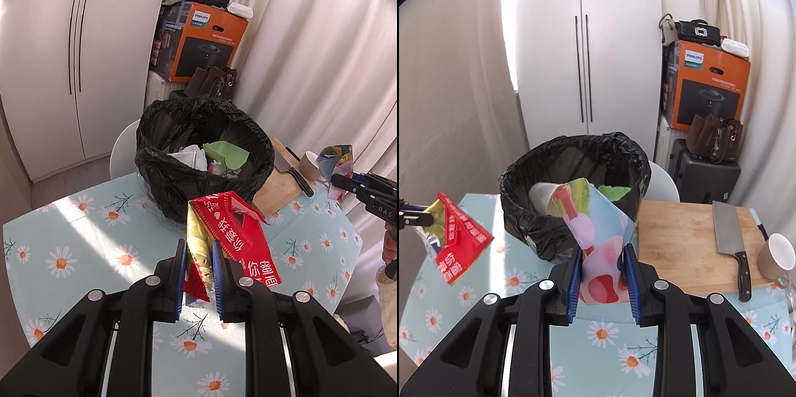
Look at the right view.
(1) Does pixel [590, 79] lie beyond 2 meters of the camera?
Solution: no
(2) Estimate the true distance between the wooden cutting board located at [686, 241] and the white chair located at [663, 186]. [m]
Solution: Looks like 0.184 meters.
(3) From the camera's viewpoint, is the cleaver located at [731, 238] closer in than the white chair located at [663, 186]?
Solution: yes
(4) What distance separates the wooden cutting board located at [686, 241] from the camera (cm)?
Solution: Approximately 37.7 centimeters.
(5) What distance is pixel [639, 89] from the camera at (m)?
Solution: About 1.064 meters from the camera.
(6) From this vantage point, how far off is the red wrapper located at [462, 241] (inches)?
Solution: The depth is 6.7 inches.
